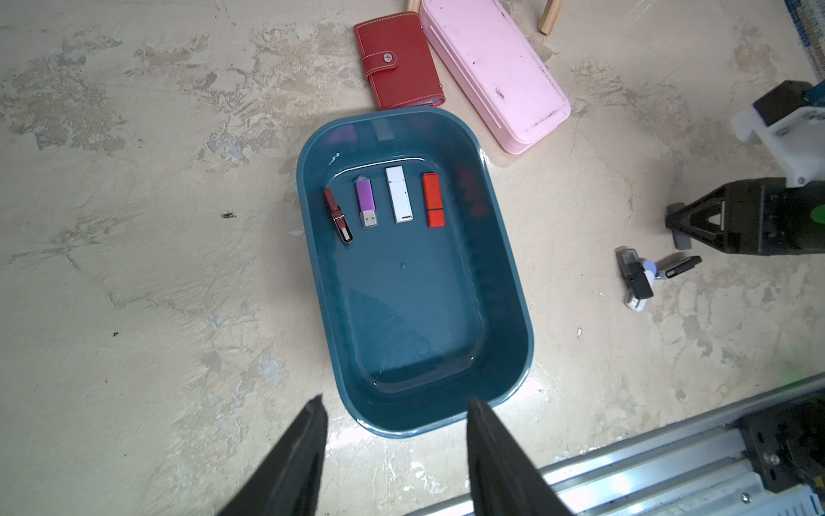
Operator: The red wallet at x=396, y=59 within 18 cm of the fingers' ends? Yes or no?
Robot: no
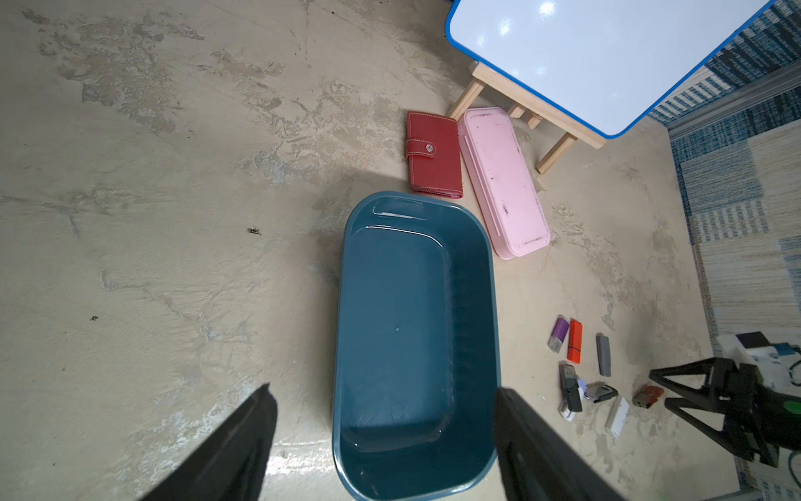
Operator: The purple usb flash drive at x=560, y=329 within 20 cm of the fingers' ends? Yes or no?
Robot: no
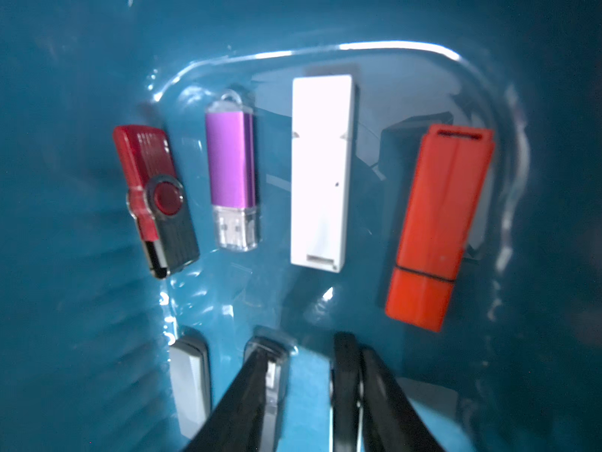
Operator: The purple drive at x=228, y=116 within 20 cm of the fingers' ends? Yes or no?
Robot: yes
